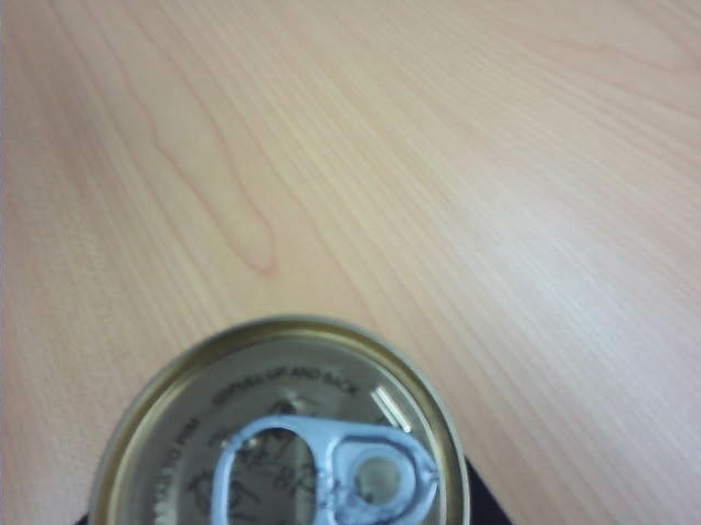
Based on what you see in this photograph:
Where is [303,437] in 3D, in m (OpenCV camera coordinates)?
(-0.007, 0.027, 0.079)

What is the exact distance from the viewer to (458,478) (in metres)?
0.085

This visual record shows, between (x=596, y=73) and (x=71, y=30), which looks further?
(x=71, y=30)

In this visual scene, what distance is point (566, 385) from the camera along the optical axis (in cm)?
15.9

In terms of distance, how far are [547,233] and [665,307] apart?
0.046m

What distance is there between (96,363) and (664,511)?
7.20 inches

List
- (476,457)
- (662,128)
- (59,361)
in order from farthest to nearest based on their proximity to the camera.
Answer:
1. (662,128)
2. (59,361)
3. (476,457)

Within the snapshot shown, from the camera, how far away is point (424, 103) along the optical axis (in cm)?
22.7

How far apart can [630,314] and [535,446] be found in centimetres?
5.7

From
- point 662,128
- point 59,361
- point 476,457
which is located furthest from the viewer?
point 662,128

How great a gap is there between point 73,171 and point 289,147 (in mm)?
94

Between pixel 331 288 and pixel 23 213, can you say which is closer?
pixel 331 288

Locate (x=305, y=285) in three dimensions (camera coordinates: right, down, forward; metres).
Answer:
(-0.017, 0.008, 0.184)

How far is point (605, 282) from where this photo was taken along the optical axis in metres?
0.176

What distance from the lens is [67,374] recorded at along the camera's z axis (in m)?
0.174

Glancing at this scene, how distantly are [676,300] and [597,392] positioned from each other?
45 millimetres

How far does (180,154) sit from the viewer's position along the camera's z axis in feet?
0.726

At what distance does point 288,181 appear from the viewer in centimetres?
21.0

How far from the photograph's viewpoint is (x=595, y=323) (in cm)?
16.9

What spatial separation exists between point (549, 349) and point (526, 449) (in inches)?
1.34

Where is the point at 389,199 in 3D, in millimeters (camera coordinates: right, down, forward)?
(16, -26, 201)

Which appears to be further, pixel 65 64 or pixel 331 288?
pixel 65 64

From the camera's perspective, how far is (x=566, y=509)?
0.467ft
